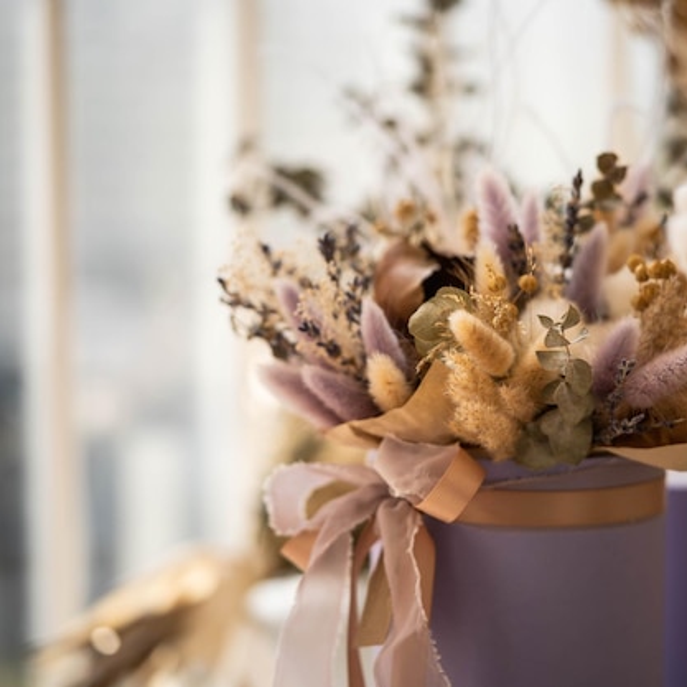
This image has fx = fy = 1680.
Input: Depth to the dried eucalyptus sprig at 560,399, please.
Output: 66.9 centimetres
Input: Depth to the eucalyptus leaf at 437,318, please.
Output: 68.0 centimetres
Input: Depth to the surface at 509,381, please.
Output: 67.8 centimetres
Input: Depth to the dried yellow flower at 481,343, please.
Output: 65.4 centimetres
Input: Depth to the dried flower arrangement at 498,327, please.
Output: 67.6 centimetres
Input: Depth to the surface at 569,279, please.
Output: 74.1 centimetres
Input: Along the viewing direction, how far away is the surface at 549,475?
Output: 70.2 centimetres
